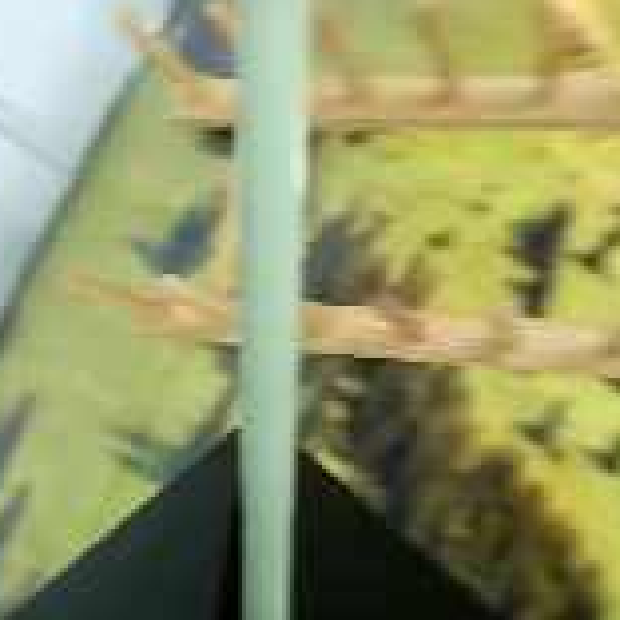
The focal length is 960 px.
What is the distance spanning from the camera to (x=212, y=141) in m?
0.458

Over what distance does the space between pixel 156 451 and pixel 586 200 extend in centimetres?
21.3

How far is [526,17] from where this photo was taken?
42.5 cm

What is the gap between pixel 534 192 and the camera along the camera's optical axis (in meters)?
0.388

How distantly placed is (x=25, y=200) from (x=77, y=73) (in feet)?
0.260

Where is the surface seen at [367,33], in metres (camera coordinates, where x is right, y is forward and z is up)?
(0.027, 0.449, 0.128)

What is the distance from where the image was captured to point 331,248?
416 millimetres

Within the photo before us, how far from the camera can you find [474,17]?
1.418 ft

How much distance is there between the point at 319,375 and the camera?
389 mm

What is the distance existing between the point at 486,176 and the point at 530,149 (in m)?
0.020

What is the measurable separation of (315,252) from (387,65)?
96 millimetres

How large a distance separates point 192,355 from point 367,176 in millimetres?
113

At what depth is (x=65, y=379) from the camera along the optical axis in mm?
456

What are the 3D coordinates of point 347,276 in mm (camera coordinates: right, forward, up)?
(16, 411, 14)

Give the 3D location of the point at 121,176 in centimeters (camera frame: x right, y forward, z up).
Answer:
(-9.4, 47.1, 6.6)

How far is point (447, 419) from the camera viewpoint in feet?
1.203

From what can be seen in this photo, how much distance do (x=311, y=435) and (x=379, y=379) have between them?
0.035 m

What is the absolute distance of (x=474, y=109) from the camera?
39.5 centimetres
